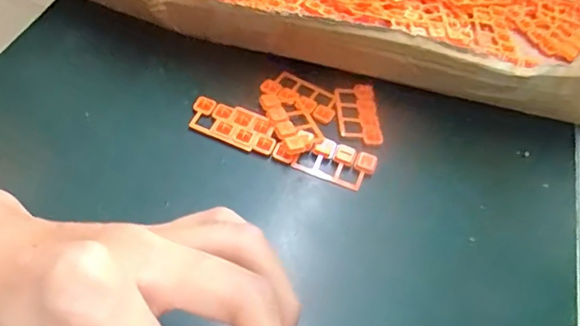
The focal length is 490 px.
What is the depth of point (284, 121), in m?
0.322
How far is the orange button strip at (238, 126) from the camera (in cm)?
32.2
